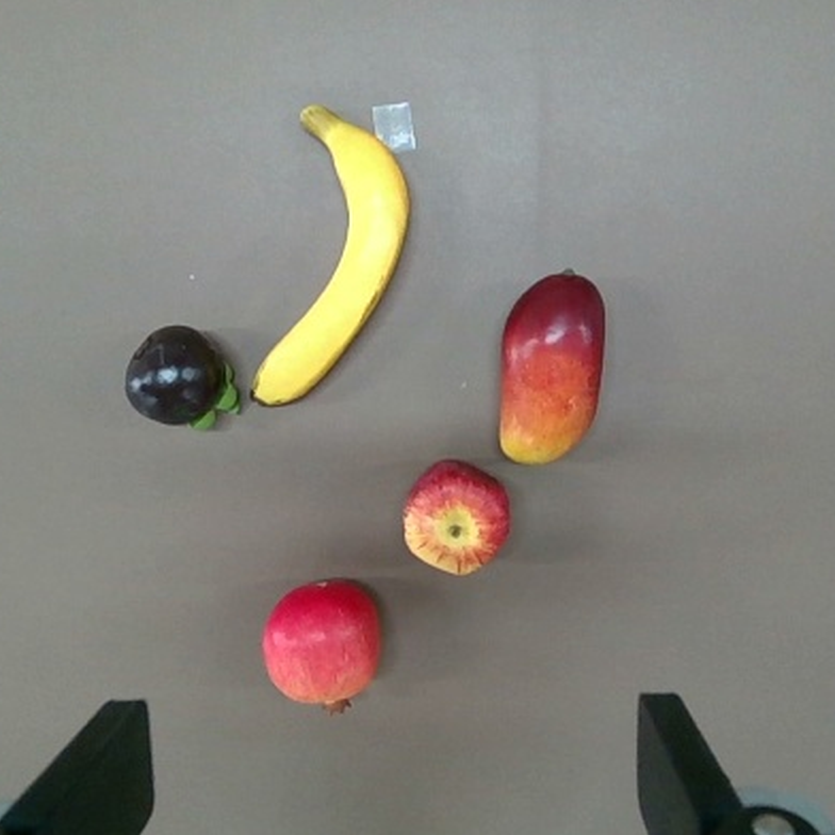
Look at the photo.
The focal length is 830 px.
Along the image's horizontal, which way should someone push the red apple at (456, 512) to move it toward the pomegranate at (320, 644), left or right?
left
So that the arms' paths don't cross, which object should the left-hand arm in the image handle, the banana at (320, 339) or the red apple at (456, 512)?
the banana
